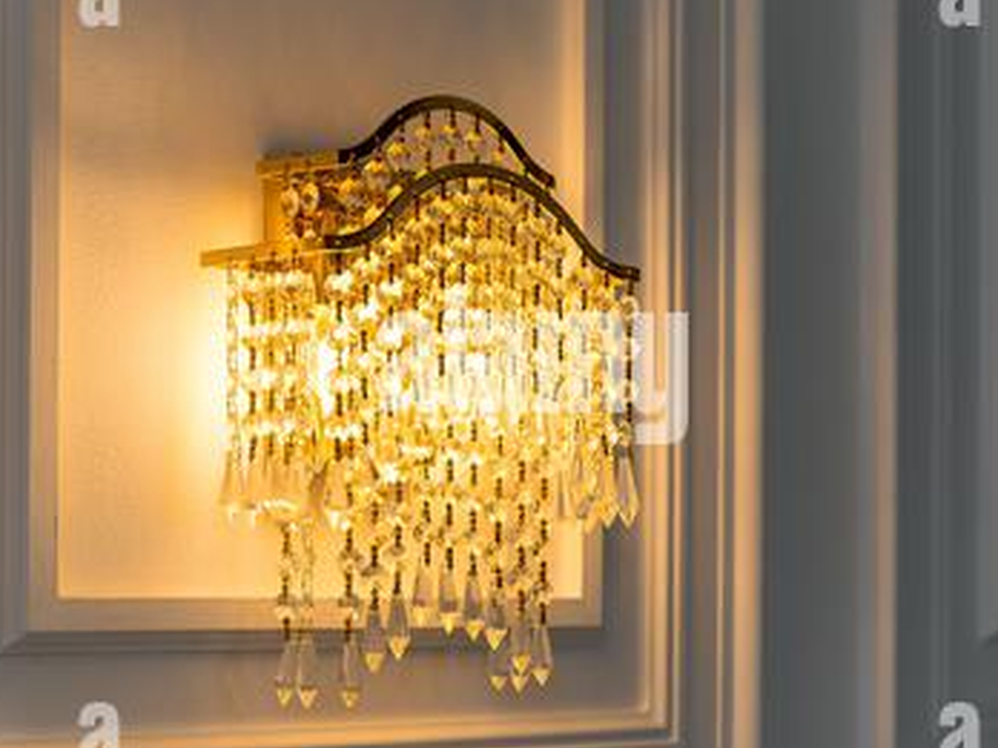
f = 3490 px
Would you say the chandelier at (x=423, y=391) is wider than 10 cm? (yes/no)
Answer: Yes.
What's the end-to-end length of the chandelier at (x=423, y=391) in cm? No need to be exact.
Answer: 32
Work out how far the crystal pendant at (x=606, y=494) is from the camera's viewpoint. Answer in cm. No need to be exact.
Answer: 187
